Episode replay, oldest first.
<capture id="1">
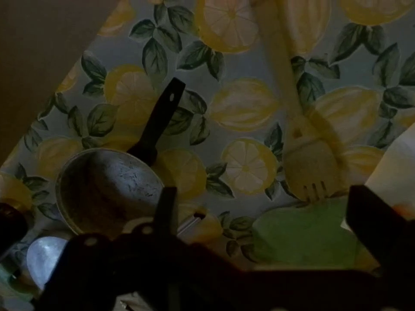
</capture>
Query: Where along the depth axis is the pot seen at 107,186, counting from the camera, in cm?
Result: Around 47.6 centimeters.
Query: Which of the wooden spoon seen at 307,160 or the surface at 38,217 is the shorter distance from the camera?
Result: The wooden spoon seen at 307,160 is closest.
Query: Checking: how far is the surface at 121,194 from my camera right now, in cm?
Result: It's roughly 47.6 centimeters from the lens.
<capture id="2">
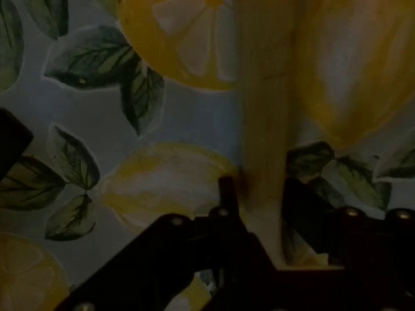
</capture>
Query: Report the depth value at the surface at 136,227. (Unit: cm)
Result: 18.6 centimeters from the camera.
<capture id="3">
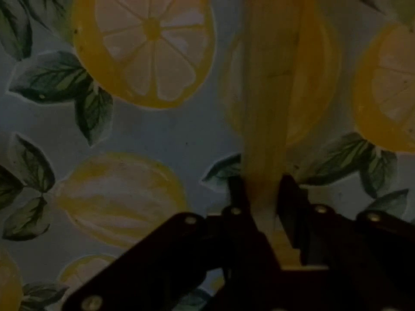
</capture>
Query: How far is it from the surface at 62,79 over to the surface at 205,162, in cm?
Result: That's roughly 9.3 centimeters.
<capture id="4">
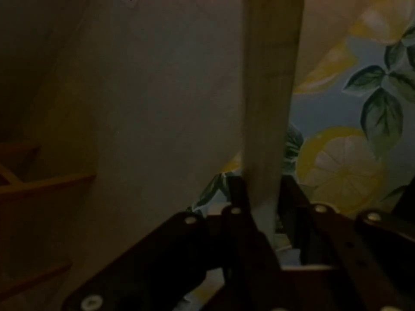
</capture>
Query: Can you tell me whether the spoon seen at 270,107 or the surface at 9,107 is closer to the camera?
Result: The spoon seen at 270,107 is closer to the camera.
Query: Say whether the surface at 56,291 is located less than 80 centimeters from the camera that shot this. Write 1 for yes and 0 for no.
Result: 0
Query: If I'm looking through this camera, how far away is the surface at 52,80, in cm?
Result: Roughly 141.3 centimeters from the viewpoint.
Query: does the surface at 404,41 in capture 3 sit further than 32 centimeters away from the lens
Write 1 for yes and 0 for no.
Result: 0
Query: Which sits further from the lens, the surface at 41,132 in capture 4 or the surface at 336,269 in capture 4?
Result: The surface at 41,132 in capture 4 is the farther one.
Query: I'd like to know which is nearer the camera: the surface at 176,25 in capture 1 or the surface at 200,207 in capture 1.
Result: The surface at 176,25 in capture 1 is closer to the camera.
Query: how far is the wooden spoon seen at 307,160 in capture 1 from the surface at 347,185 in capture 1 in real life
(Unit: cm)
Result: They're about 6.4 centimeters apart.
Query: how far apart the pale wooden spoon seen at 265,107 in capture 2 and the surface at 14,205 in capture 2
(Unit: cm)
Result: Roughly 15.5 centimeters.
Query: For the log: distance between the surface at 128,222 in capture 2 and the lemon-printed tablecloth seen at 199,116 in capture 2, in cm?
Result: Roughly 7.8 centimeters in a straight line.
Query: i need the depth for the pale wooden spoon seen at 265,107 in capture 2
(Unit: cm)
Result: The pale wooden spoon seen at 265,107 in capture 2 sits about 15.0 centimeters away.
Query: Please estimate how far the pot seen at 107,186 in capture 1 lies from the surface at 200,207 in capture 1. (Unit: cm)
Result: The distance is about 14.3 centimeters.
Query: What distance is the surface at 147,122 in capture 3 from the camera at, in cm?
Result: 18.2 centimeters or so.
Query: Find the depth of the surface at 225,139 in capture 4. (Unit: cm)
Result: Looks like 112.6 centimeters.
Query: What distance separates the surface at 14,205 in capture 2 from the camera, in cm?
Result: About 18.6 centimeters from the camera.
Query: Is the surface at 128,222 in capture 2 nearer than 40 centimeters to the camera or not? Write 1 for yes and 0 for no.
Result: 1
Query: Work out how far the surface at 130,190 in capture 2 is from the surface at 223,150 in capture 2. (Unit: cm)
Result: Close to 5.8 centimeters.
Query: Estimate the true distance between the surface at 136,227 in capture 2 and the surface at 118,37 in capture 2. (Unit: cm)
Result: They're about 10.5 centimeters apart.
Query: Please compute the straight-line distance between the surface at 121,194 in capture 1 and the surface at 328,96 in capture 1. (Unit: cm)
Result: Roughly 31.8 centimeters in a straight line.
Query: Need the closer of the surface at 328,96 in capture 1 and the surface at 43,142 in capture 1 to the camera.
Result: That's the surface at 328,96 in capture 1.
